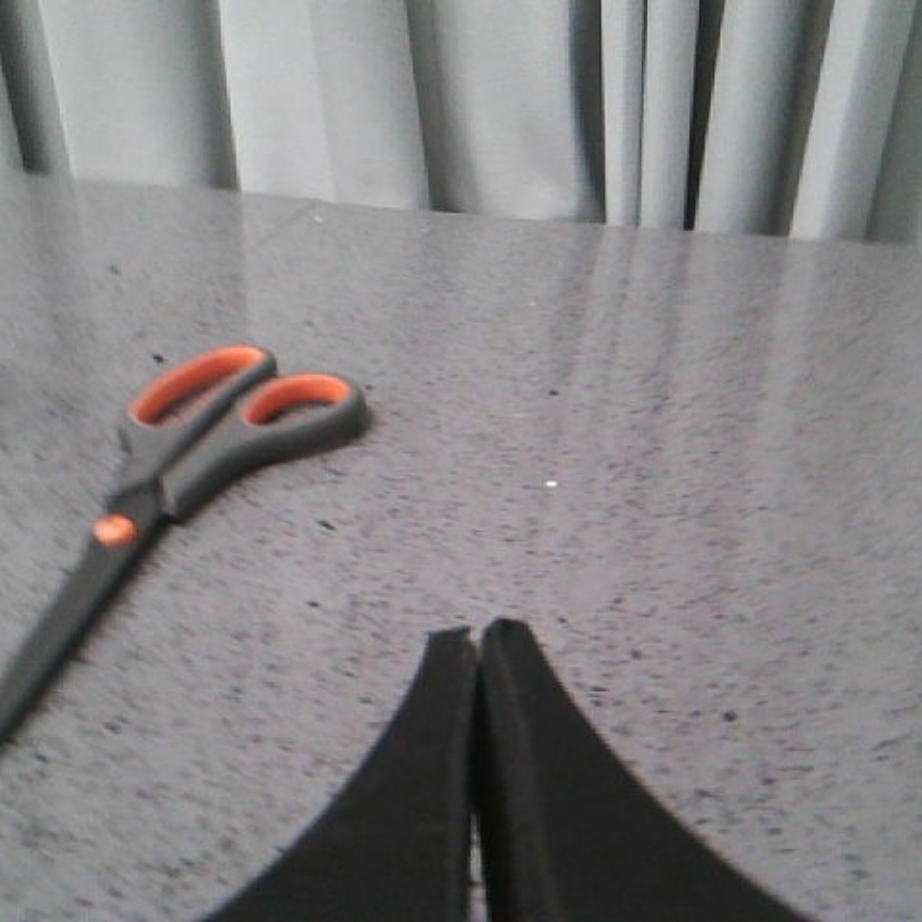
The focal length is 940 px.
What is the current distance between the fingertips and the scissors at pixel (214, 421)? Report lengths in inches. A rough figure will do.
It measures 9 in.

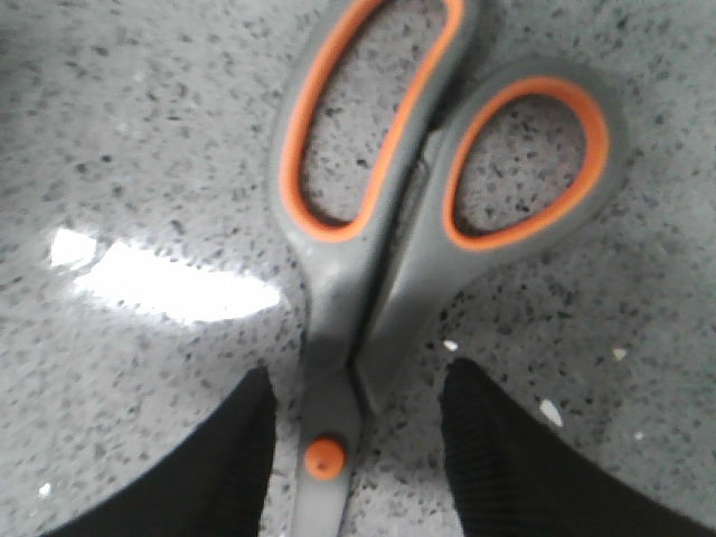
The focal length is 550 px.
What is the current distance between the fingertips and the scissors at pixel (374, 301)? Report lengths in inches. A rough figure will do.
It measures 1 in.

